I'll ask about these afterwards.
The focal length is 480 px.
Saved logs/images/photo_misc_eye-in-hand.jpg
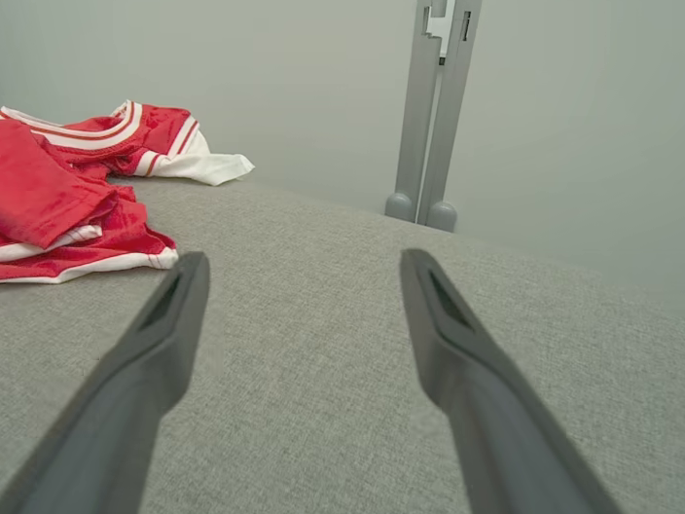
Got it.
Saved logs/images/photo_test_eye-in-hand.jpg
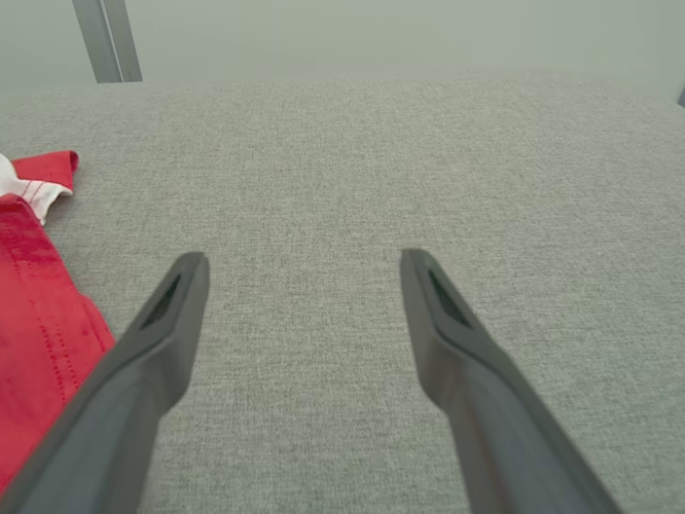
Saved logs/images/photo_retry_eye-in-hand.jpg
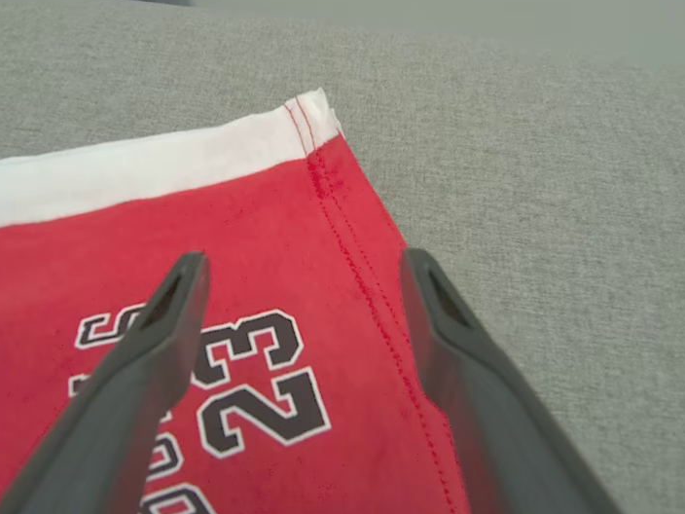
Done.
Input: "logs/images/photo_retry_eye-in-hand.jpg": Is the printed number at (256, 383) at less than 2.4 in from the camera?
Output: No.
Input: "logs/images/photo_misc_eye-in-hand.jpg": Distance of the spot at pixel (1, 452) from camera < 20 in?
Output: Yes.
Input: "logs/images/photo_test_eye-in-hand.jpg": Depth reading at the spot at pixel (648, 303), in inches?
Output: 9.1 in.
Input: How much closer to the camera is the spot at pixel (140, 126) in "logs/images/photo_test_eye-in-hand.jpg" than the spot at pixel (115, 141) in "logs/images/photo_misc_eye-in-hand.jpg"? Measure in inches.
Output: 4.1 in.
